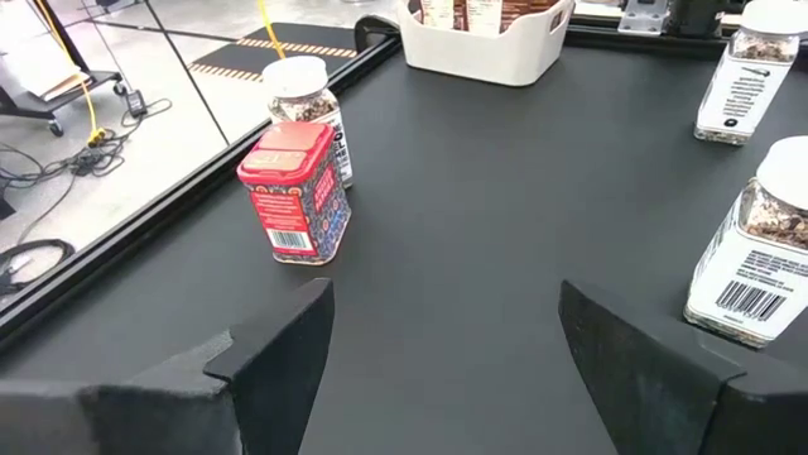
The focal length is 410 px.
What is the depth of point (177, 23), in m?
3.810
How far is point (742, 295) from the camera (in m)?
0.208
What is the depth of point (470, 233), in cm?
30.9
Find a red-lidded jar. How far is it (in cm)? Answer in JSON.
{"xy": [287, 169], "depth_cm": 24.6}
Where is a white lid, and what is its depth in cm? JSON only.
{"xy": [784, 166], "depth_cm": 17.9}
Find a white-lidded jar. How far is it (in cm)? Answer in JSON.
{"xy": [304, 101], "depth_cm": 29.4}
